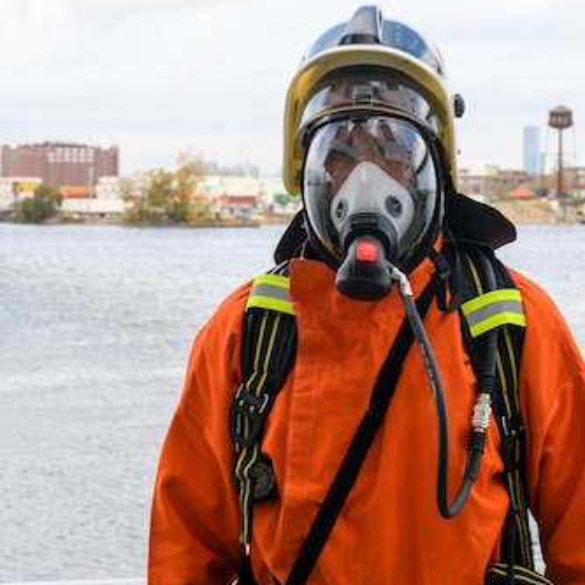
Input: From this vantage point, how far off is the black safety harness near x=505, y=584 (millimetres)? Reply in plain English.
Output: The black safety harness near x=505, y=584 appears at a camera distance of 2883 millimetres.
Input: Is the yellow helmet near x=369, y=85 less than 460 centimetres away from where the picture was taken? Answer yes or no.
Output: Yes.
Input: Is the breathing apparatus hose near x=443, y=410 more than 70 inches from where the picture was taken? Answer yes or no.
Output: Yes.
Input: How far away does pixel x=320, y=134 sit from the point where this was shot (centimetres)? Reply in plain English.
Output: The range from the camera to pixel x=320, y=134 is 290.8 centimetres.
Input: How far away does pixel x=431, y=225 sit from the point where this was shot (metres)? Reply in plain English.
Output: In this image, the depth of pixel x=431, y=225 is roughly 2.928 metres.
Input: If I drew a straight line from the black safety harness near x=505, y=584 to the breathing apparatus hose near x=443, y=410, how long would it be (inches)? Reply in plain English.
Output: Taking depth into account, the black safety harness near x=505, y=584 and the breathing apparatus hose near x=443, y=410 are 10.3 inches apart.
